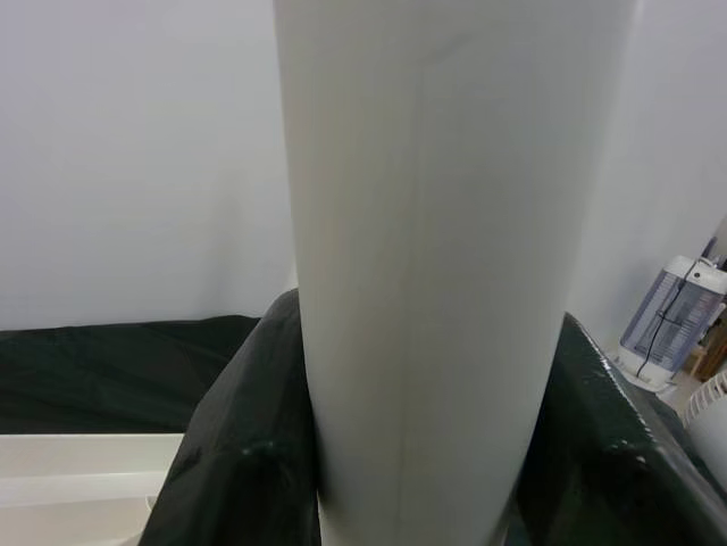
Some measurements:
- Estimate depth: the spot at pixel (426, 171).
- 5.6cm
- Camera-to-spot at pixel (327, 388) range?
- 6.0cm
- Work out how far the spot at pixel (292, 380) is from the camera's viewpoint.
- 6.0cm
- Tell me the distance between the camera and the spot at pixel (511, 486).
- 6.5cm
- how far apart the spot at pixel (327, 388) and the spot at pixel (292, 380)
- 0.5cm
